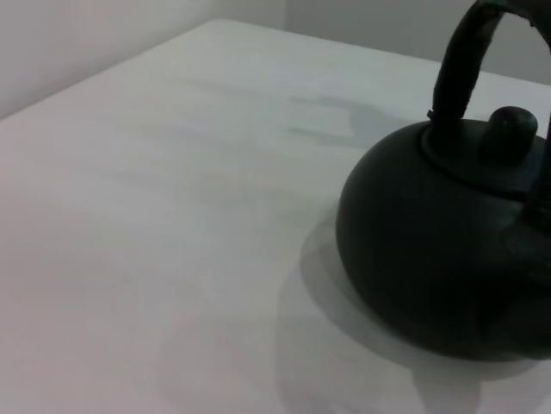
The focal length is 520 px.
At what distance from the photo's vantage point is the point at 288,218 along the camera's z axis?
1.109 feet

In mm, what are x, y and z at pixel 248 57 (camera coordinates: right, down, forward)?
(-23, -167, 579)

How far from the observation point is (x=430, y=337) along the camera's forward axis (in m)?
0.24

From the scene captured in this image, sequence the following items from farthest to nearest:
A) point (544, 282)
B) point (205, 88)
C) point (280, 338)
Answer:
point (205, 88), point (280, 338), point (544, 282)

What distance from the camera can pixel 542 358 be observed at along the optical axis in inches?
8.50

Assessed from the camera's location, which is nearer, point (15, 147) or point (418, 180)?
point (418, 180)

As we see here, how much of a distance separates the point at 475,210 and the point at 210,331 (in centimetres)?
13.4

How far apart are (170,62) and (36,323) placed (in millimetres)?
358

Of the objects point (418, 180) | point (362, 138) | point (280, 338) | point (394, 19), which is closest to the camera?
point (418, 180)

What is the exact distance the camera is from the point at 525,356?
21.7 cm

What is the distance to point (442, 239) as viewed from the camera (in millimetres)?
215

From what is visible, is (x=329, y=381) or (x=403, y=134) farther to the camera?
(x=403, y=134)

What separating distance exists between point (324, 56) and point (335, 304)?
399 millimetres

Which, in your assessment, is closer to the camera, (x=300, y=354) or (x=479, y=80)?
(x=300, y=354)

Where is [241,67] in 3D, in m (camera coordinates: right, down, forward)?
(-0.030, -0.149, 0.552)

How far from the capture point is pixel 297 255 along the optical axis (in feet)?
1.01

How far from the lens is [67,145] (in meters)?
0.39

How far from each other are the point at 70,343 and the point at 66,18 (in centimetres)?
30.8

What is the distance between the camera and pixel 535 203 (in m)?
0.20

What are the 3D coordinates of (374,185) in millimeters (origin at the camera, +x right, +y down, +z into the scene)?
(49, -11, 245)

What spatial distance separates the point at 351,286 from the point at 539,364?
9.7cm

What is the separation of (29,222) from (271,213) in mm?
146

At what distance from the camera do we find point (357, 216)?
9.76 inches
